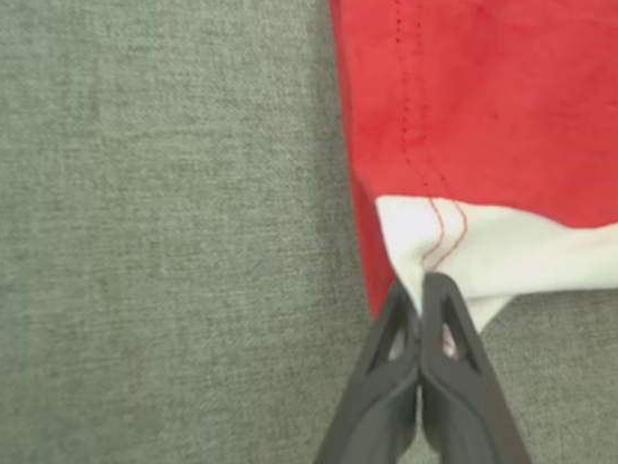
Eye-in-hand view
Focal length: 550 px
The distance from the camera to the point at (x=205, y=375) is 10.6 centimeters.
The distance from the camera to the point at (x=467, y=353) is 8.1 centimeters.
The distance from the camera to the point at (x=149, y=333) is 10.6 centimeters.
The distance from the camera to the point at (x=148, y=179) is 11.3 centimeters.
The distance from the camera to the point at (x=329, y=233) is 11.6 centimeters.
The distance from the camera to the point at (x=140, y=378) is 10.4 centimeters.
